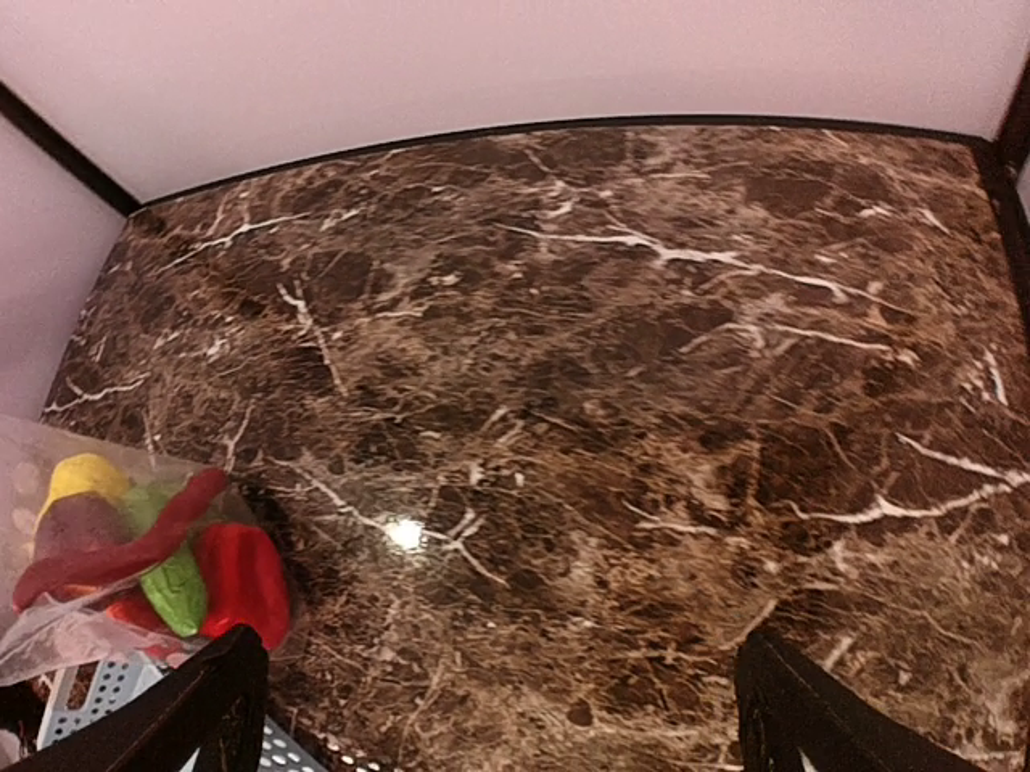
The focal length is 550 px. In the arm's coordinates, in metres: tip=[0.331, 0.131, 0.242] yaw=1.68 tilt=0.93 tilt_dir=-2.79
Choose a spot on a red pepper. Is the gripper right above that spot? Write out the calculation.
Red pepper: at (237, 555)
Going straight down, the gripper lands at: (627, 639)
Error right in the image ≈ -0.244 m
Error up in the image ≈ 0.048 m
Image right, in the arm's axes = (cos(yaw), sin(yaw)) = (cos(1.68), sin(1.68)) = (-0.109, 0.994)
Image up, in the arm's axes = (-sin(yaw), cos(yaw)) = (-0.994, -0.109)
Move = error right × image right + error up × image up = -0.244 × (-0.109, 0.994) + 0.048 × (-0.994, -0.109) = (-0.021, -0.248) m
Goal = tip + move = (0.331, 0.131) + (-0.021, -0.248) = (0.310, -0.117) m
Length of the move = √((-0.021)² + (-0.248)²) = 0.249 m
Lined up (within 0.02 m)? 0.249 ≥ 0.02, so no
